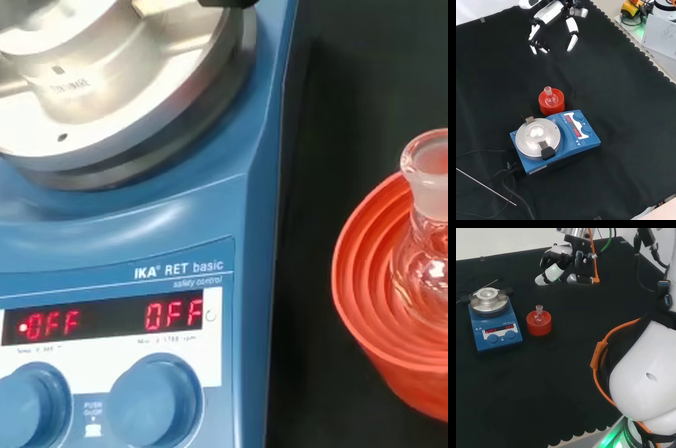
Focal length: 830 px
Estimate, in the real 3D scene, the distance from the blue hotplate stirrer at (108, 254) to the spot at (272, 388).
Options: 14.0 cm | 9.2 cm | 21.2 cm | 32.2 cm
9.2 cm
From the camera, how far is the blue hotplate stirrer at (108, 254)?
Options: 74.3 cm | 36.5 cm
36.5 cm
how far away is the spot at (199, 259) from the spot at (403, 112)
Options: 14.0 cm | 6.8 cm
14.0 cm
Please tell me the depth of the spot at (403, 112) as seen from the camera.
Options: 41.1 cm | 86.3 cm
41.1 cm
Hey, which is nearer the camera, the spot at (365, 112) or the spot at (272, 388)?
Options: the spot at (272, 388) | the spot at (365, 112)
the spot at (272, 388)
